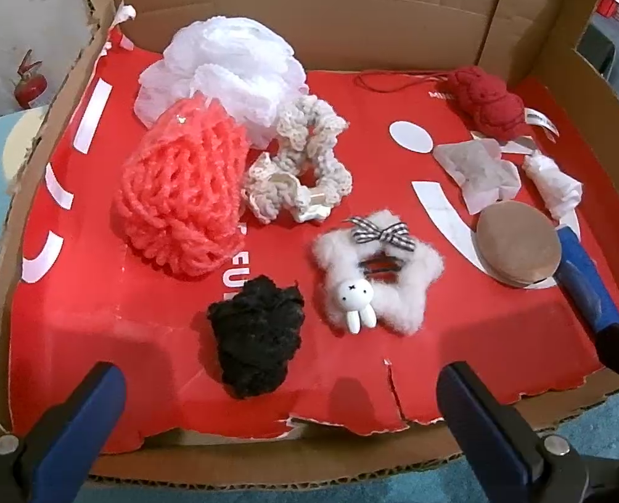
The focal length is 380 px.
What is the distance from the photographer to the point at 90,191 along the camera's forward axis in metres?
0.16

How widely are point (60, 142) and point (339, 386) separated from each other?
0.538 feet

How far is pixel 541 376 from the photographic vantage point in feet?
0.52

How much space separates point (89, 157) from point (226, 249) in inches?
3.57

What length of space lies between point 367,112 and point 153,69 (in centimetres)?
14.2

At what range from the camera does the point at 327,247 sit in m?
0.17

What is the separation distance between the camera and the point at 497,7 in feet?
0.73

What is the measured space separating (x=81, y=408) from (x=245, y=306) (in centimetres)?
7.1

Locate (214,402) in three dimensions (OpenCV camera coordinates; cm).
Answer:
(-3.7, 6.0, 13.9)

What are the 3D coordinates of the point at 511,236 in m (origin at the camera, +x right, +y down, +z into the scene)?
(0.112, -0.008, 0.189)

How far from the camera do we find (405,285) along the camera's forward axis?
0.539 ft

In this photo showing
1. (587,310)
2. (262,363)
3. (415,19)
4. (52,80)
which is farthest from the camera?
(52,80)

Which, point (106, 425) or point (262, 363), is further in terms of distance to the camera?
point (262, 363)

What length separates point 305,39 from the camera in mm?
243

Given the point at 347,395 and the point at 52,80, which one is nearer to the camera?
the point at 347,395

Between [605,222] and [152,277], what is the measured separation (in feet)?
0.97

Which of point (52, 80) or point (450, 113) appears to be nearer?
point (450, 113)

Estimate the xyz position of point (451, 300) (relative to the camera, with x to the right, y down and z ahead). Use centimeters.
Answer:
(7.1, 2.4, 17.8)

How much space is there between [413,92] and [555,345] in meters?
0.20

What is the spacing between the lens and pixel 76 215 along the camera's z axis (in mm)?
149

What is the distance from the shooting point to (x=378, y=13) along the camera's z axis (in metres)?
0.23

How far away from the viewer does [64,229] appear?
0.14 m

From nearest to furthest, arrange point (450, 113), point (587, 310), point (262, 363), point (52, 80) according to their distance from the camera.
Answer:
point (262, 363) → point (587, 310) → point (450, 113) → point (52, 80)
